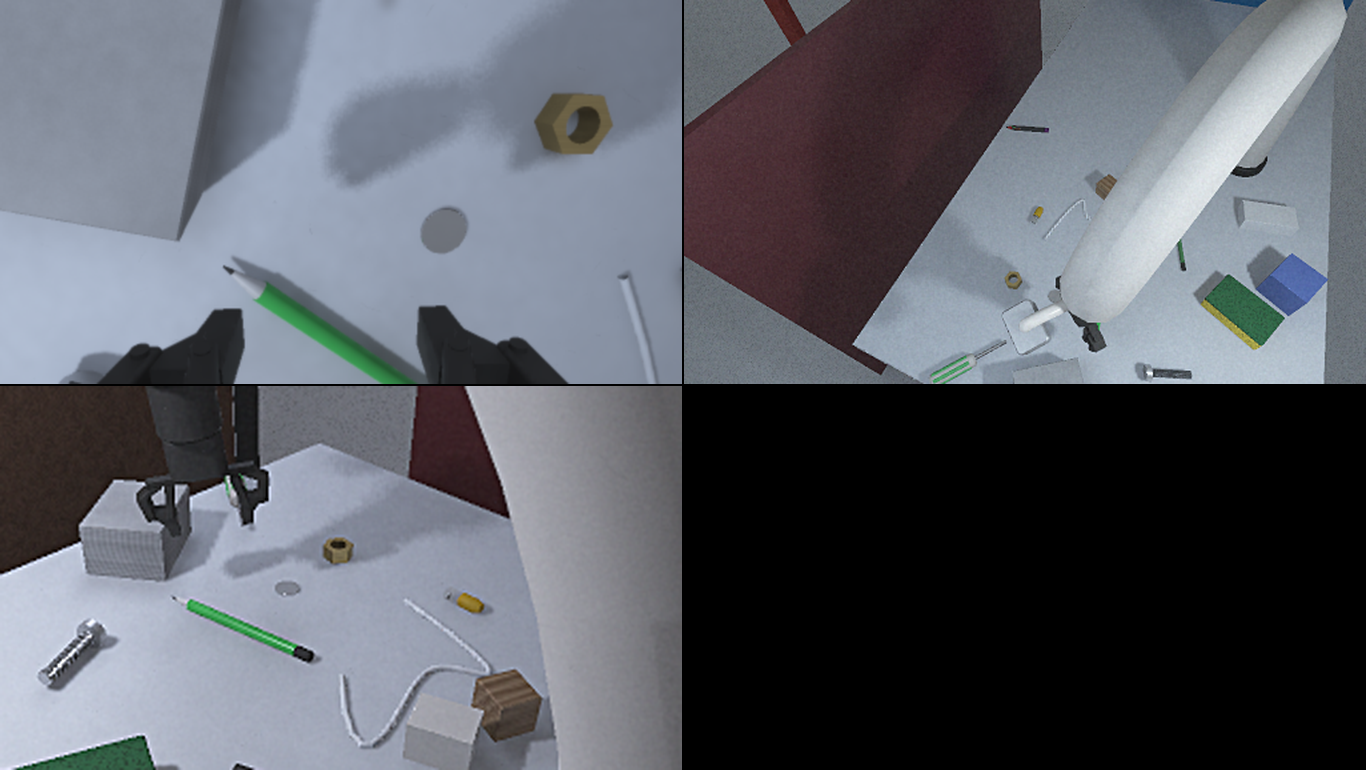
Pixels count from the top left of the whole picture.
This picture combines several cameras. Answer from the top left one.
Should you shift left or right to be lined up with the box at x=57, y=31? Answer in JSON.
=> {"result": "left"}
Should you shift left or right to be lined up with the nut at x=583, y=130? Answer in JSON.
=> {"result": "right"}
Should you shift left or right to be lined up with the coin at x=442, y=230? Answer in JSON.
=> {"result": "right"}
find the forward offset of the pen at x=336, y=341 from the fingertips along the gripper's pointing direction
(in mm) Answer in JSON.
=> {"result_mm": 60}
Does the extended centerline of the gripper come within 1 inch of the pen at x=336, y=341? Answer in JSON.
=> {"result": false}
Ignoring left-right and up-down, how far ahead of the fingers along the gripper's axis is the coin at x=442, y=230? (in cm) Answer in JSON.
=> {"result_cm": 7.5}
